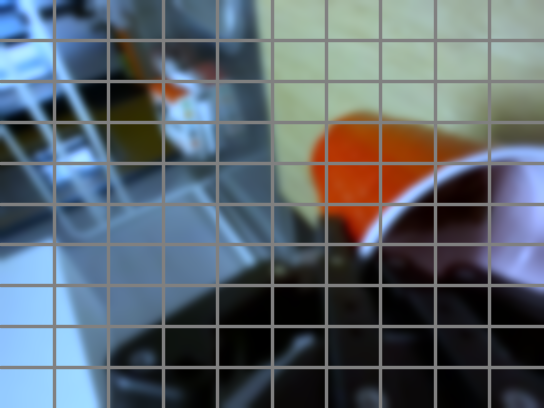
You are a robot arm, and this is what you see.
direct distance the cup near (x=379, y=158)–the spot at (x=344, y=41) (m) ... 0.335
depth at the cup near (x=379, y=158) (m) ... 0.159
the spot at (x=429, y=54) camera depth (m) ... 0.363
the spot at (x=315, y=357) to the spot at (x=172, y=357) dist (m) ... 0.030
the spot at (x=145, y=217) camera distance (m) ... 1.682
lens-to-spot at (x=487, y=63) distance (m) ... 0.323
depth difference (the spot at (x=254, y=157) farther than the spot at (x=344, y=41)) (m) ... 0.492
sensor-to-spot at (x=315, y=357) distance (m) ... 0.089
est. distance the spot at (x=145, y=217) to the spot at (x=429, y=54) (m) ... 1.482
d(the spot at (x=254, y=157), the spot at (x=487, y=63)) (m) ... 0.654
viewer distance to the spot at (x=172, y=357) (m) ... 0.086
